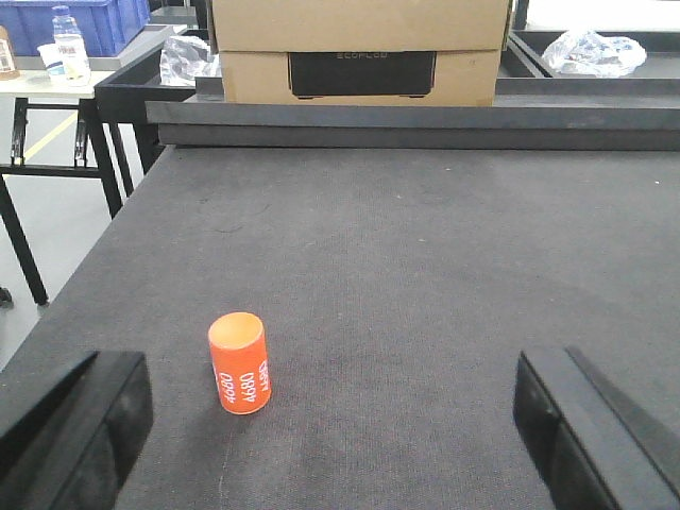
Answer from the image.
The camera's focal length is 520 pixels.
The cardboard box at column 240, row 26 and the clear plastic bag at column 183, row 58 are 61.1 centimetres apart.
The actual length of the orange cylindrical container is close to 8.9 centimetres.
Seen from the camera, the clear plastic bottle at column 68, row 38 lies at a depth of 130.1 centimetres.
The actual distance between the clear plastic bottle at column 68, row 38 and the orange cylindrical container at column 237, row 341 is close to 118.6 centimetres.
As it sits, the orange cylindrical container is 7.9 centimetres tall.
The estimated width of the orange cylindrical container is 4.4 centimetres.
